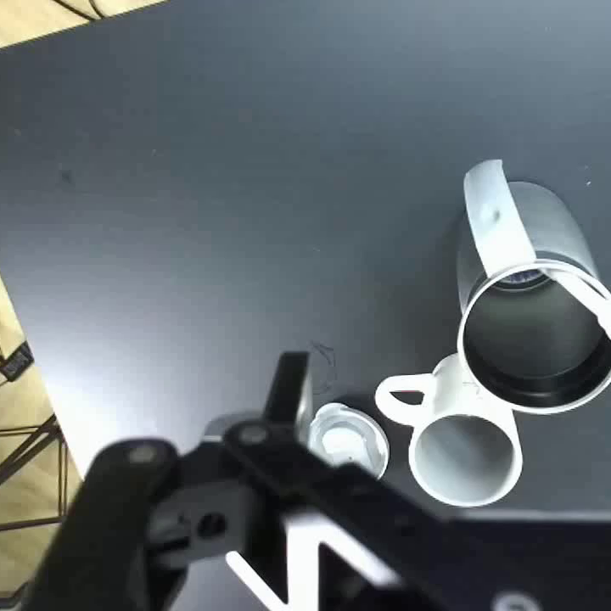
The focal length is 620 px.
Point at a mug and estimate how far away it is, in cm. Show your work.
Location: (464, 442)
Edges: (426, 373), (493, 501)
Span in pixels = sqrt((493 - 426)^2 + (501 - 373)^2) = 144 px
Real span ≈ 12.5 cm
Distance = focal length * real span / span in pixels = 620 * 12.5 / 144 = 53.8 cm
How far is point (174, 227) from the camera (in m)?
0.58
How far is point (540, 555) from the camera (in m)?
0.09
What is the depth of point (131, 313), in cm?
62.4
